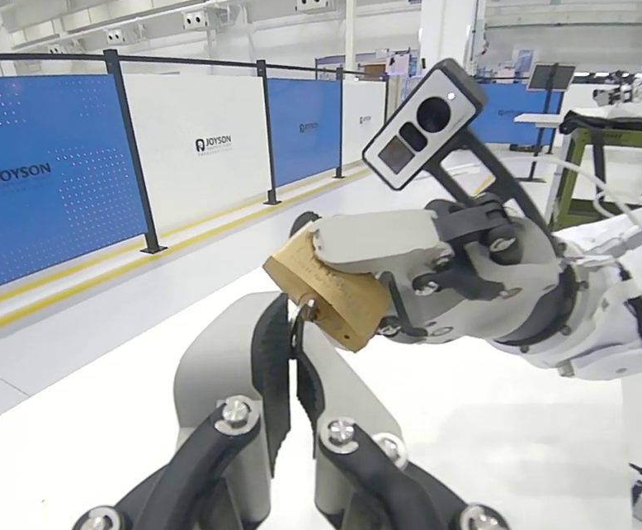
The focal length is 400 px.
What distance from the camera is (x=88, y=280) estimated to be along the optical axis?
86.65 inches

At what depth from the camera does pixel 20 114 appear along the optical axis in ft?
6.277

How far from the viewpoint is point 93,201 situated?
231.0 cm

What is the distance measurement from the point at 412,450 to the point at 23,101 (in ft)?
7.849

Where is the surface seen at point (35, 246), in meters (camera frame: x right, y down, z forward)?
(-1.515, -0.108, 2.038)

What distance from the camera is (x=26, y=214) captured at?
1.980 m

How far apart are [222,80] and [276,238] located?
4.160 feet

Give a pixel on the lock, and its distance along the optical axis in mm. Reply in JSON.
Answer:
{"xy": [332, 295], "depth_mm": 136}

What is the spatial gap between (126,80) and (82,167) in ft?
1.951

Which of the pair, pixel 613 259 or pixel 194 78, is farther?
pixel 194 78

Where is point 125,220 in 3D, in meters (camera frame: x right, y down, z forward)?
(-1.239, -0.282, 2.513)

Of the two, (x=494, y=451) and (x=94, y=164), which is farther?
(x=94, y=164)

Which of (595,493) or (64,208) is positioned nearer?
(595,493)

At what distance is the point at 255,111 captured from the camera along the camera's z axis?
350.1cm

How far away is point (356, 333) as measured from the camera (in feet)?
0.442

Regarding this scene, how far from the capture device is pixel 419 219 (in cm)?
15.6

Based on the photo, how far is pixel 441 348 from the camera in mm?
522

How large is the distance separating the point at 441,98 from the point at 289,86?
3.969 meters
